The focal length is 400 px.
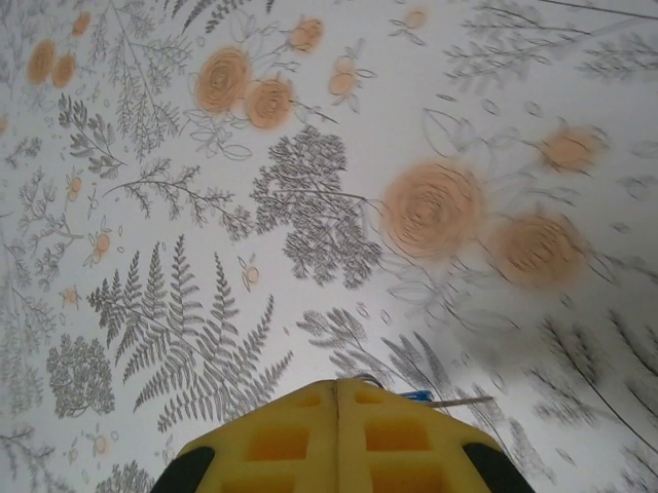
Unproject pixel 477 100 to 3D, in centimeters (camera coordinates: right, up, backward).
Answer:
(5.9, 5.9, -16.1)

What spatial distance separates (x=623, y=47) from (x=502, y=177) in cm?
5.9

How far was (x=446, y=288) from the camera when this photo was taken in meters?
0.157

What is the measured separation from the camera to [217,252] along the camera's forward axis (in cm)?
21.3

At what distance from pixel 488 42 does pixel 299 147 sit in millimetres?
94

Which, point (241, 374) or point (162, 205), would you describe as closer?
point (241, 374)

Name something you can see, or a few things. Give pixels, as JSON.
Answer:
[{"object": "key", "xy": [416, 395]}]

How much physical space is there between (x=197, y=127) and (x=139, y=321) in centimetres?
11.9

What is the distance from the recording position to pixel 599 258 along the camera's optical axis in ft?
0.442

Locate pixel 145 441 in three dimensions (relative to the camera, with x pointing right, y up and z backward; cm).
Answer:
(-10.2, -10.7, -21.8)

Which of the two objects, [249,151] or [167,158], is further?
[167,158]

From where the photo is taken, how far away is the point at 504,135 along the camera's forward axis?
155mm

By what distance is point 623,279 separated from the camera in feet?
0.429

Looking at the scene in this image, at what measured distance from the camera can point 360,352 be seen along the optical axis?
0.554ft

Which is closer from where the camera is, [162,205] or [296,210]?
[296,210]

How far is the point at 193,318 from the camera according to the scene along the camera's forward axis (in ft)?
0.702

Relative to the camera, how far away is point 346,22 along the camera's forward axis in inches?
7.74

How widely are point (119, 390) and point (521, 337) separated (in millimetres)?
218
